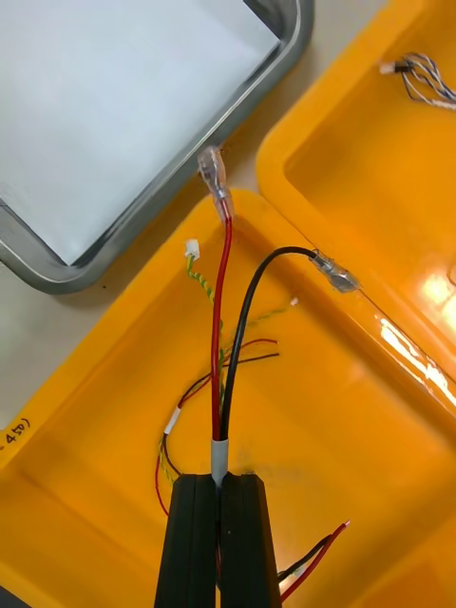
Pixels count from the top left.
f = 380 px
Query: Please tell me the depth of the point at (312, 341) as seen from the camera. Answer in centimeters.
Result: 28.6 centimeters.
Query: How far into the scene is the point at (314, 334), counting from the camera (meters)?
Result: 0.285 meters.
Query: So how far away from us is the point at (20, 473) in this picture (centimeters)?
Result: 30.8 centimeters.
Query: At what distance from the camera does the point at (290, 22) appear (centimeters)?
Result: 23.0 centimeters.
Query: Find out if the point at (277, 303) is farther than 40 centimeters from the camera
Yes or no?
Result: No.
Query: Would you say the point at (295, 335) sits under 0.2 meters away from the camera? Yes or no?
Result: No.
